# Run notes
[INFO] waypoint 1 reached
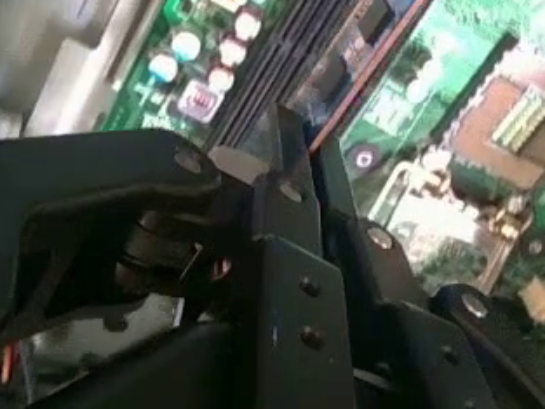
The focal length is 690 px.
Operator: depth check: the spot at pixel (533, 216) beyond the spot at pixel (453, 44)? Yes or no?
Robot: yes
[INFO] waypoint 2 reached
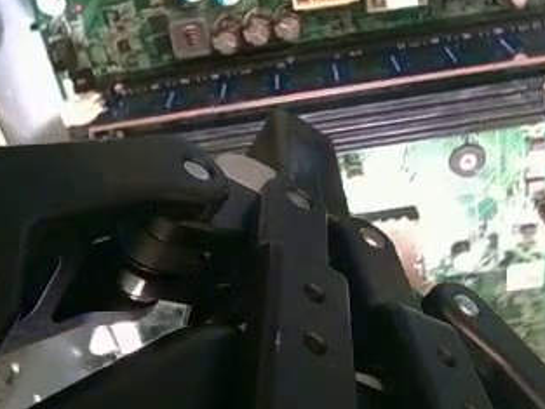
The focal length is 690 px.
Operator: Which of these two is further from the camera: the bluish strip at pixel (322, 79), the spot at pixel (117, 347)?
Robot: spot at pixel (117, 347)
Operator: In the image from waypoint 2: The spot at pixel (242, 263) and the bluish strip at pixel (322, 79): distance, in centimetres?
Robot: 9.0
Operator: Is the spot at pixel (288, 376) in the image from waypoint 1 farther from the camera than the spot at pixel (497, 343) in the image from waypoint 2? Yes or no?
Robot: no
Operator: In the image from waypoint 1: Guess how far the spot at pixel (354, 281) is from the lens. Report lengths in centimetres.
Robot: 11.3
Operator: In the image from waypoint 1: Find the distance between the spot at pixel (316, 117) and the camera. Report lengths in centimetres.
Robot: 15.5
